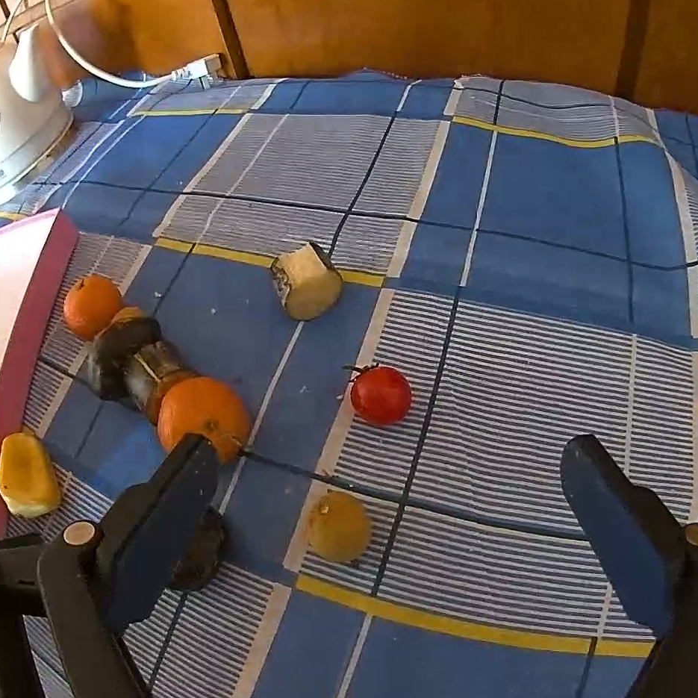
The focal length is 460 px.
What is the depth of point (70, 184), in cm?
34.6
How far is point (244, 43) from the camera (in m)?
0.408
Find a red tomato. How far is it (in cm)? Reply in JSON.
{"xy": [380, 395], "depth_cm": 19.3}
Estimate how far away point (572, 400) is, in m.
0.202
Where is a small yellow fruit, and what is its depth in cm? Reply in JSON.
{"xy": [339, 525], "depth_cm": 16.0}
